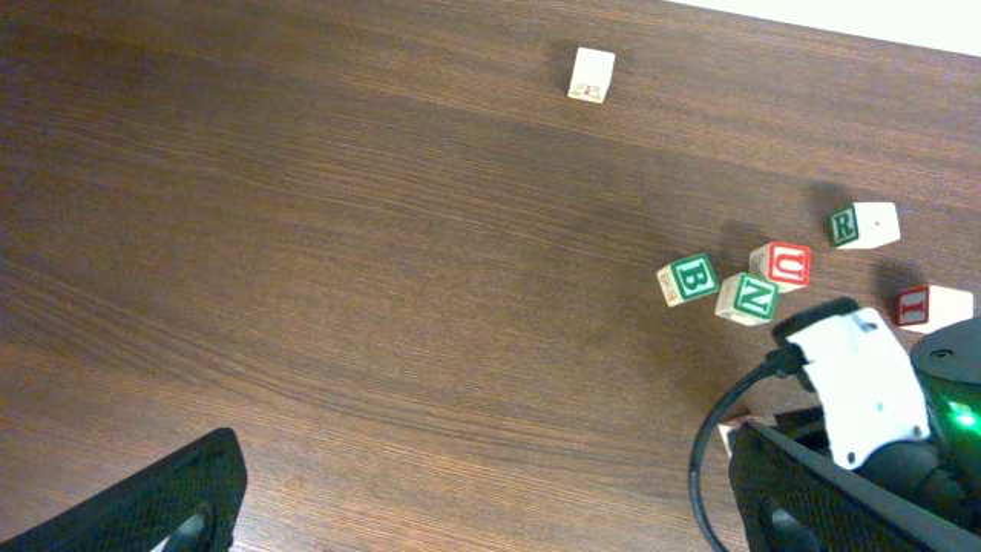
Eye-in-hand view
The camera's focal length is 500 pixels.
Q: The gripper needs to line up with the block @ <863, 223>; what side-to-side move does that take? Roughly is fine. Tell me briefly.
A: About 28 centimeters to the right.
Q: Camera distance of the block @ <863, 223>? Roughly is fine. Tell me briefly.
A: Approximately 38 centimeters.
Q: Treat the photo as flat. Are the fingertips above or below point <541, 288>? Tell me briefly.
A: In the photo, the fingertips are below point <541, 288>.
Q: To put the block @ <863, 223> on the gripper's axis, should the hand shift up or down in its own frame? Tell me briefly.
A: The gripper should go down.
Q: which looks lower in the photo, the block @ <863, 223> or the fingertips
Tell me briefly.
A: In the photo, the fingertips appear lower than the block @ <863, 223>.
